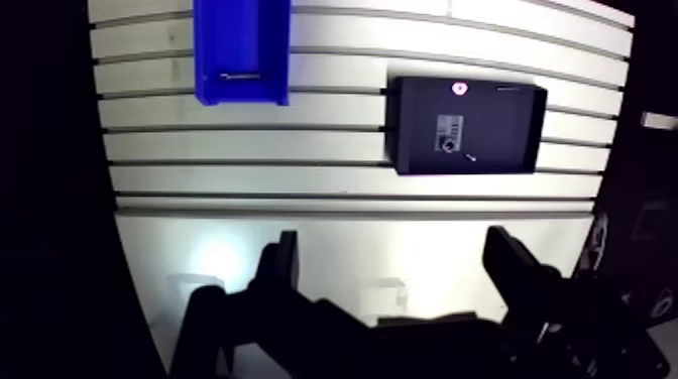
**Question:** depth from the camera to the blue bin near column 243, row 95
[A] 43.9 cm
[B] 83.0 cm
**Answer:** [A]

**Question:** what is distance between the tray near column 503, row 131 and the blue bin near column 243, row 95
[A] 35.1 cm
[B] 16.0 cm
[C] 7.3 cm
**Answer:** [A]

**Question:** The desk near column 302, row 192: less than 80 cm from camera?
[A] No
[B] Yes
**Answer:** [B]

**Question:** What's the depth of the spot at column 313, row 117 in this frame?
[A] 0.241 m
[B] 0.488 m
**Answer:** [B]

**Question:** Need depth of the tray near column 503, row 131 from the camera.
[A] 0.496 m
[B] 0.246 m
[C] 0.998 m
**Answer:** [A]

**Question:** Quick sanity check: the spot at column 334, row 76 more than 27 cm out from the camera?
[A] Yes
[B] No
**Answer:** [A]

